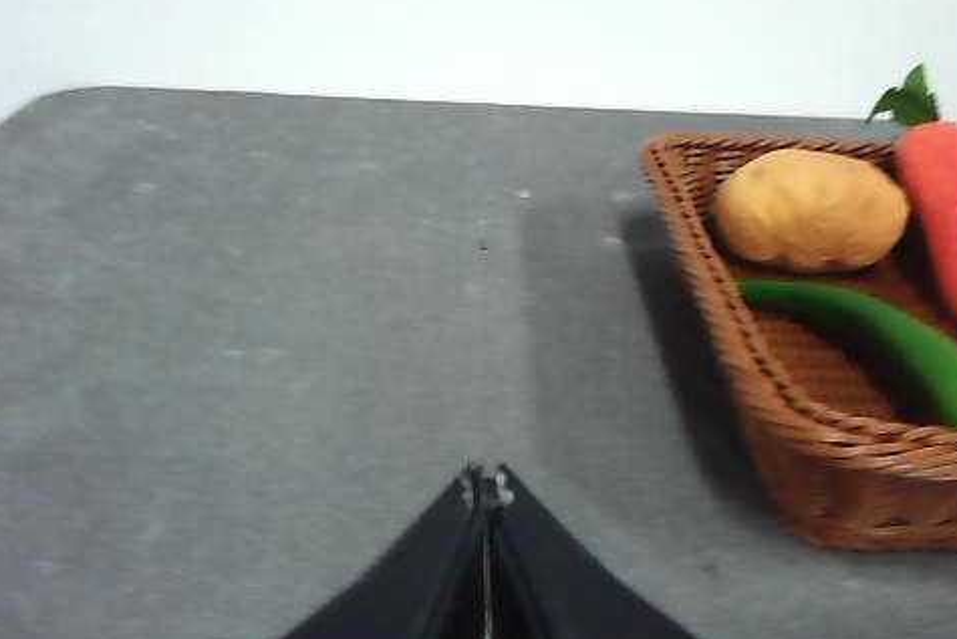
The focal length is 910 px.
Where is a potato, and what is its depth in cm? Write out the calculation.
Location: (808, 208)
Edge pixels: (717, 191), (906, 231)
Size in pixels = √((906 - 717)² + (231 - 191)²) = 193 px
Real size ≈ 9.5 cm
Distance from the camera = focal length × real size / size in pixels = 910 × 9.5 / 193 = 44.8 cm
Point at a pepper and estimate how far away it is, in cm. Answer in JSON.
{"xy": [889, 351], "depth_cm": 37.0}
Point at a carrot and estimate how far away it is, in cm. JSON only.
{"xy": [953, 226], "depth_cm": 44.8}
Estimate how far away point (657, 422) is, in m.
0.38
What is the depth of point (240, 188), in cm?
56.7
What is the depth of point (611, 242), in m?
0.53
